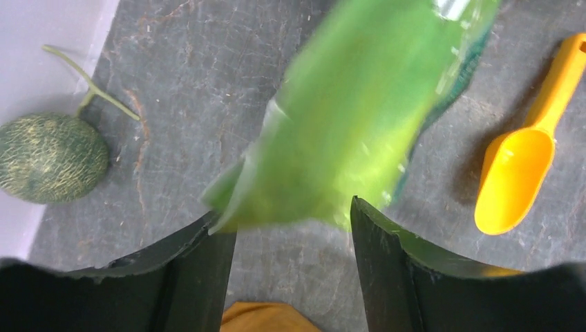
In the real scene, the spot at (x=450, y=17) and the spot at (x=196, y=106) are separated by 344 mm, point to point.
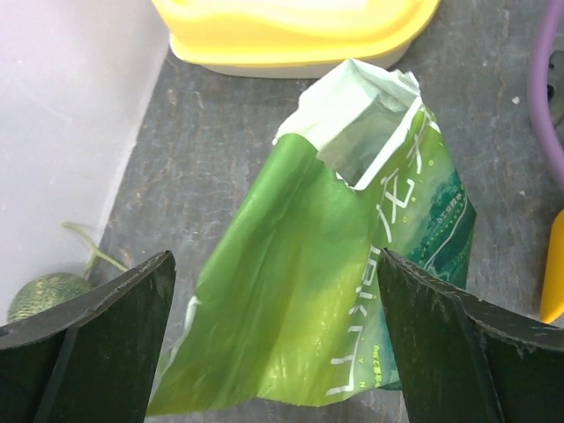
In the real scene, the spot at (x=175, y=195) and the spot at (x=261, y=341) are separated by 442 mm, point to point.
